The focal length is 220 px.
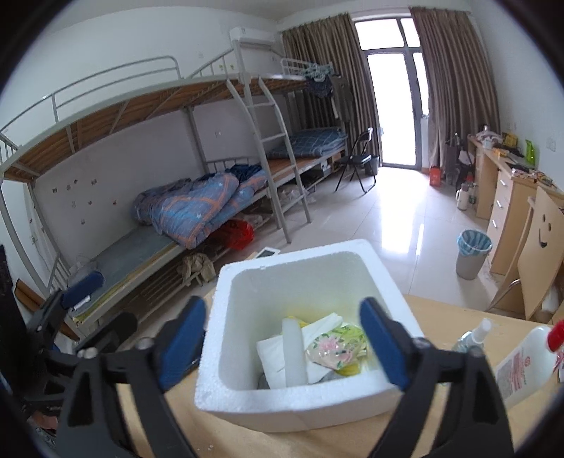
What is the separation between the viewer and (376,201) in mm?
2260

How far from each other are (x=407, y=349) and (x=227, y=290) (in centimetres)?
18.6

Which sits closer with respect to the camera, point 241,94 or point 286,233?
point 286,233

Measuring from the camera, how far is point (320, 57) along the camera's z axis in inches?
99.00

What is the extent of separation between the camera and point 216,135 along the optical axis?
2417mm

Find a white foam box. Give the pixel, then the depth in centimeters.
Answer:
(219, 373), 14.2 centimeters

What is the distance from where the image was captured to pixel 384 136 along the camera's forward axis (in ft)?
9.705

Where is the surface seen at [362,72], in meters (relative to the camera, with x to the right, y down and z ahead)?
(1.226, -2.556, 2.393)

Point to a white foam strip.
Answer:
[294, 352]

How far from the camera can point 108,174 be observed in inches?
59.82

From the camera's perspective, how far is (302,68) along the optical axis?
202.7cm

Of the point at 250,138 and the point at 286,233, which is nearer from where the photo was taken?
the point at 286,233

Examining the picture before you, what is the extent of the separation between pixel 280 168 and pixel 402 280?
5.361 feet

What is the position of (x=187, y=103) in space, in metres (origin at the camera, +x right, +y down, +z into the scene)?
(-0.994, -1.423, 1.759)

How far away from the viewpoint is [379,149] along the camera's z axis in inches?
118.67

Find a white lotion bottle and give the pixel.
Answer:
(525,365)

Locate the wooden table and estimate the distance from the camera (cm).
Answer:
(451, 310), 28.5 cm

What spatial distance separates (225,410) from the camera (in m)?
0.113

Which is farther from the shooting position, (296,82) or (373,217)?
(296,82)

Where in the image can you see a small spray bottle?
(472, 336)

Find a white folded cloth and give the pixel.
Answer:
[273,356]

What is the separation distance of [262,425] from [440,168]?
10.529 feet

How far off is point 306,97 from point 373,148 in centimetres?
147.3
